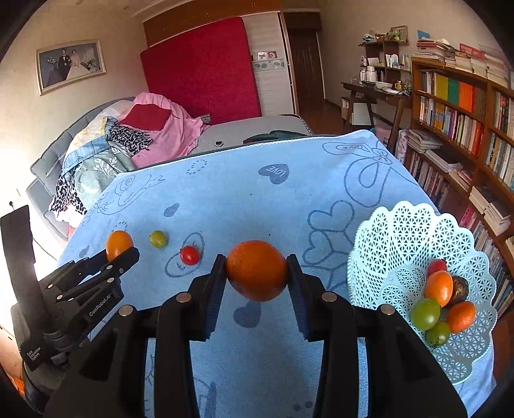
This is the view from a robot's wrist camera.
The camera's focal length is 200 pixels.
As far as I can tell, the orange fruit seen at (x=256, y=267) is 10.3 cm from the camera.
A gripper closing on the orange fruit seen at (x=256, y=267) needs an opening of about 3.7 cm.
Looking through the camera, the fruit-filled basket is about 19.3 cm away.
